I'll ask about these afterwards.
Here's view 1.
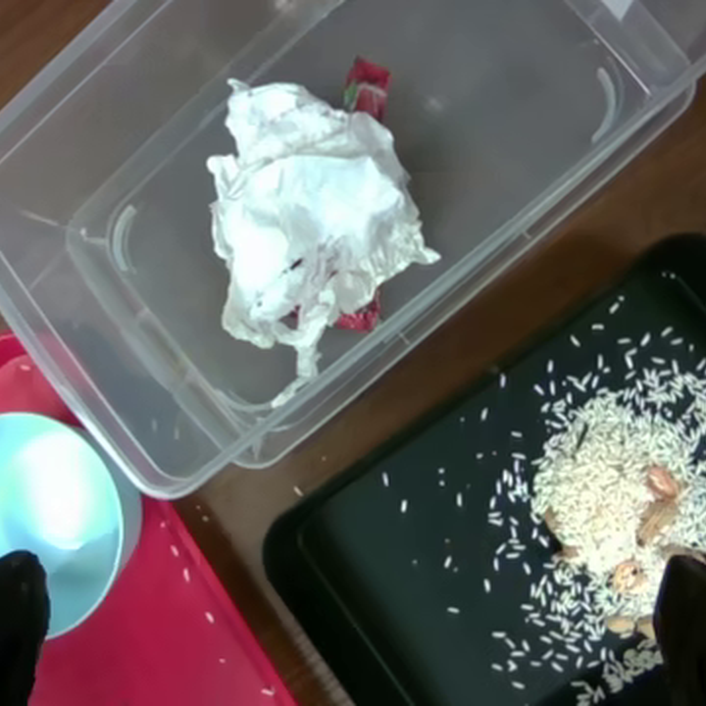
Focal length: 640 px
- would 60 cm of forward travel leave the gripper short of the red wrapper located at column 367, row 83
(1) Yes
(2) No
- 2
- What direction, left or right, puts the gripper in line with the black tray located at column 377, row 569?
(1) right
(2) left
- 1
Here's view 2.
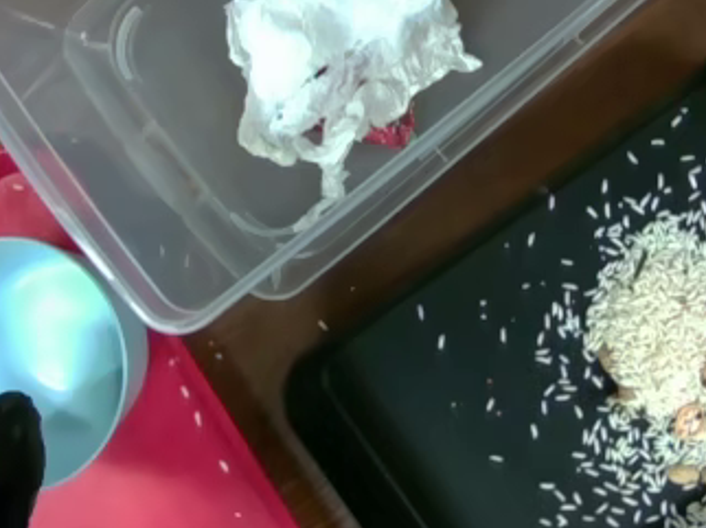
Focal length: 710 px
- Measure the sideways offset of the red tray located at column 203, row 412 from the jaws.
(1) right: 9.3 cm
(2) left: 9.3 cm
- 2
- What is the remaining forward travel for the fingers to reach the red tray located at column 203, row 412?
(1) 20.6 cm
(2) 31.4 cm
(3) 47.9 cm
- 1
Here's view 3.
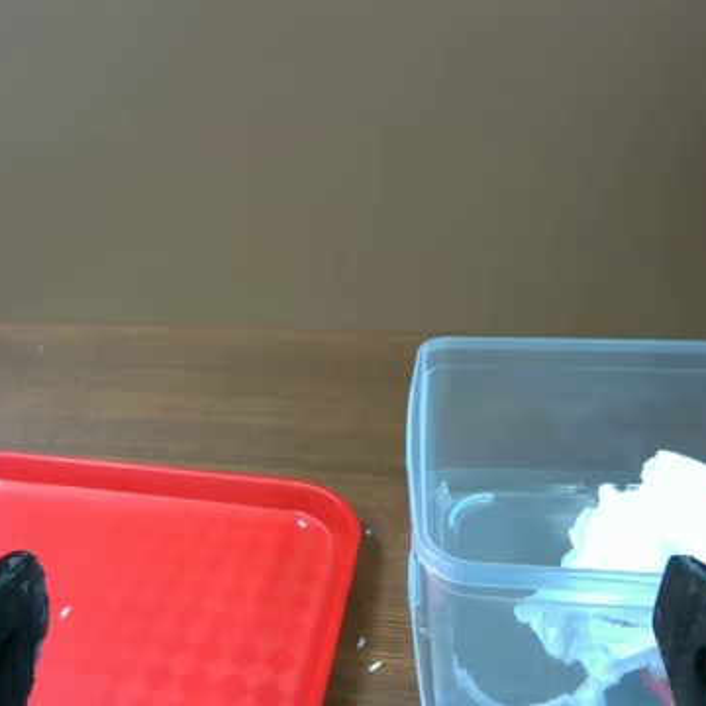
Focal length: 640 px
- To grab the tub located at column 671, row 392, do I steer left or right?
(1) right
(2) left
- 1
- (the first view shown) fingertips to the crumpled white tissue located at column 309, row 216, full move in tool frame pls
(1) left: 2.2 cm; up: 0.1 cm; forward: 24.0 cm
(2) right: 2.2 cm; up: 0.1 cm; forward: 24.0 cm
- 1
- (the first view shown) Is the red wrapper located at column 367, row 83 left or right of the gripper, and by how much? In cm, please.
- Right: 0.6 cm.
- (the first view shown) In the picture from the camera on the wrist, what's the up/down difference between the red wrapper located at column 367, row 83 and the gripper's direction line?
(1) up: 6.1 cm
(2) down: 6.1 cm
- 1
